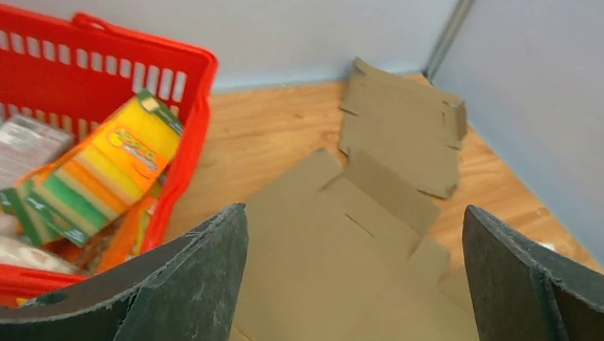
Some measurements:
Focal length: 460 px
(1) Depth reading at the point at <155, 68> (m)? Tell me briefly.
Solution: About 0.565 metres.
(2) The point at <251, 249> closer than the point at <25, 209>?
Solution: no
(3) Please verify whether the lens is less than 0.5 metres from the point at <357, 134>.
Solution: no
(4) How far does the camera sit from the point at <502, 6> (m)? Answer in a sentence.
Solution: I'd estimate 0.943 metres.
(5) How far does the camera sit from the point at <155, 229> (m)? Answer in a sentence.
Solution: It's roughly 0.378 metres from the lens.
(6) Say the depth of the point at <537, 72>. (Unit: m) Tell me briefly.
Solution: Close to 0.903 metres.
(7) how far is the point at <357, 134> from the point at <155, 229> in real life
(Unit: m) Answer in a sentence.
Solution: I'd say 0.566 metres.
